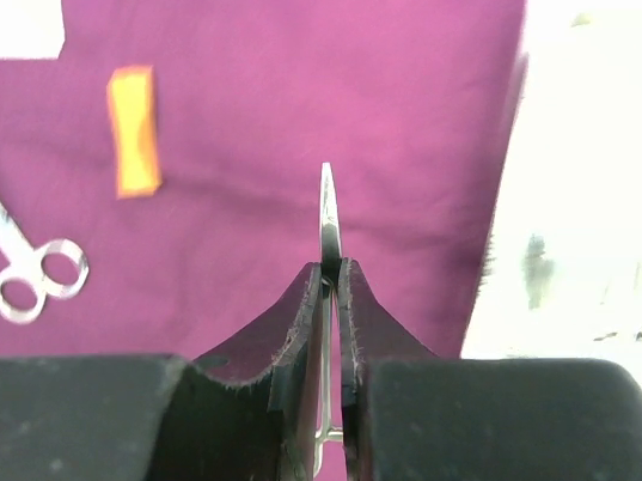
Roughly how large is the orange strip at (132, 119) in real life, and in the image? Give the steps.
Actual size ≈ 6.4 cm
Edge pixels: (128, 67), (139, 195)
Apparent size = √((139 - 128)² + (195 - 67)²) = 128 px
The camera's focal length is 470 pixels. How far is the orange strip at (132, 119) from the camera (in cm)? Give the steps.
Depth = focal length · actual size / apparent size = 470 · 6.4 / 128 = 23.5 cm
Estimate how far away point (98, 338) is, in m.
0.252
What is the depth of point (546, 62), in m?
0.230
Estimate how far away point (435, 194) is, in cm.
23.6
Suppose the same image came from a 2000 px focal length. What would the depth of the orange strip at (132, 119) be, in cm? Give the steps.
Depth = focal length · actual size / apparent size = 2000 · 6.4 / 128 = 100.0 cm
